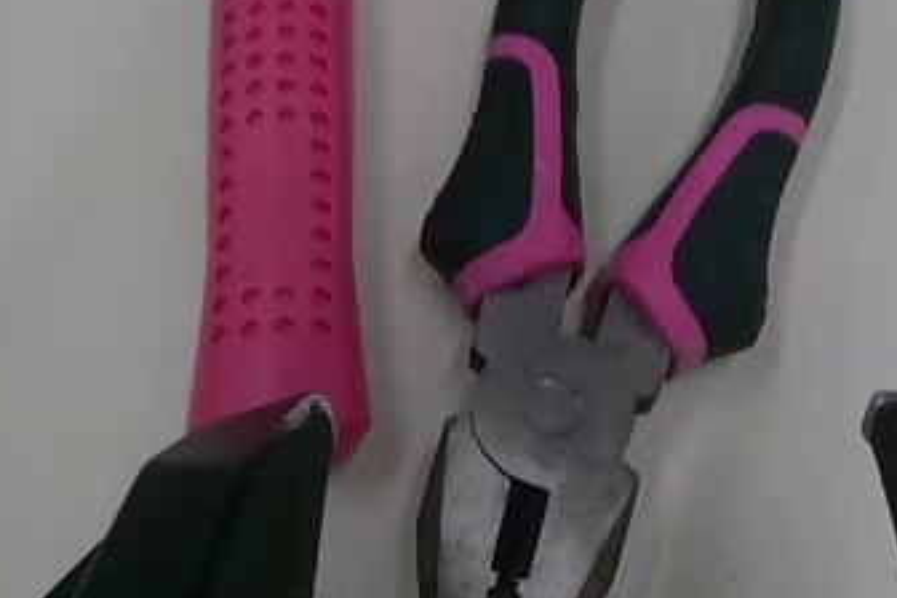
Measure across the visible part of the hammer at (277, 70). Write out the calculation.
Physical size ≈ 2.0 cm
Edge pixels: (210, 67), (354, 75)
Size in pixels = √((354 − 210)² + (75 − 67)²) = 144 px
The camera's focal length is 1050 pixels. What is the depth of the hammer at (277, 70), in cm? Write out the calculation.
Distance = focal length × physical size / size in pixels = 1050 × 2.0 / 144 = 14.6 cm
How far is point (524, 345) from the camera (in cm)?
13.3
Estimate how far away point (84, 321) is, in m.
0.146
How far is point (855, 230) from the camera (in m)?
0.158
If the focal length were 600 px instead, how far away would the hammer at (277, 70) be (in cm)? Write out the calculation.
Distance = focal length × physical size / size in pixels = 600 × 2.0 / 144 = 8.3 cm
